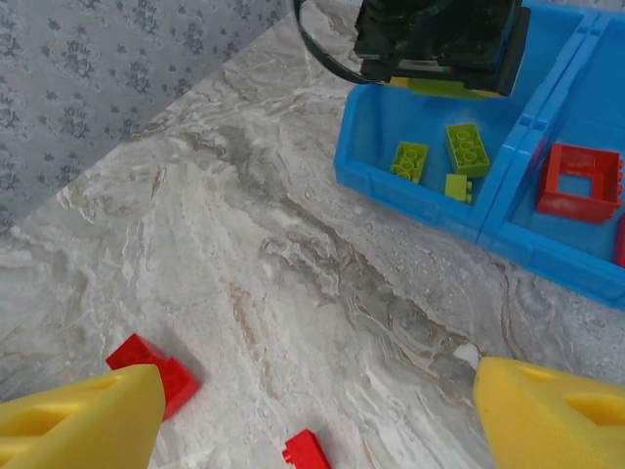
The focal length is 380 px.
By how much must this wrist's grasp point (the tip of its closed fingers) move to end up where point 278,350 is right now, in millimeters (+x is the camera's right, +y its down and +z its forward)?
(-33, 68, 249)

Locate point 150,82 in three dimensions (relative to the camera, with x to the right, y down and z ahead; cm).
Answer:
(-25.8, -24.1, 59.9)

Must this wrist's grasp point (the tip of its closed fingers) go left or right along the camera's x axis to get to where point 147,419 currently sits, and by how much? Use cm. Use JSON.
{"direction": "left", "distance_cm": 3.9}

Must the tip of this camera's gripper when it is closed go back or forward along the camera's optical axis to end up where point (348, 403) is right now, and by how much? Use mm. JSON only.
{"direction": "forward", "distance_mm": 215}

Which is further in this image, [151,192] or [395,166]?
[151,192]

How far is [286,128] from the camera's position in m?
0.505

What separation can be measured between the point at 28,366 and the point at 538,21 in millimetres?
611

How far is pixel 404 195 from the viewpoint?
1.148ft

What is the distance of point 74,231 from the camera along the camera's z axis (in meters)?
0.465

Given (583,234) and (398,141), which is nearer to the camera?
(583,234)

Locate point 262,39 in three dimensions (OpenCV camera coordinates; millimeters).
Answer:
(-87, -329, 639)

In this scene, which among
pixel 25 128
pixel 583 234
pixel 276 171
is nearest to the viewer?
pixel 583 234

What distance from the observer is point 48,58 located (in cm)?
48.0

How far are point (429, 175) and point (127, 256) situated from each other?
34.9cm

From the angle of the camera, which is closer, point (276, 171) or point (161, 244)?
point (161, 244)

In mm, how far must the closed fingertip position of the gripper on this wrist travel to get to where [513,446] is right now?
44

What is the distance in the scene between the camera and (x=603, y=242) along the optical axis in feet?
1.125

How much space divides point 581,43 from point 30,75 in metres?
0.609

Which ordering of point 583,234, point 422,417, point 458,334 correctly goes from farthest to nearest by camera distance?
point 583,234
point 458,334
point 422,417

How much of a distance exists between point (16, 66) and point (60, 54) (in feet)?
0.174

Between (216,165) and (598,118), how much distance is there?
44.1cm

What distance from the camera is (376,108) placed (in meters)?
0.373

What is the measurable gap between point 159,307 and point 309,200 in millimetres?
194

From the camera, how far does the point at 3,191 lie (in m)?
0.511

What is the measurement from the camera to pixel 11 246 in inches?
18.43

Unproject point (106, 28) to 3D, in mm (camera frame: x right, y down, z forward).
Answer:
(-283, -282, 516)

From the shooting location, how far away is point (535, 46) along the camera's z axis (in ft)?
1.284
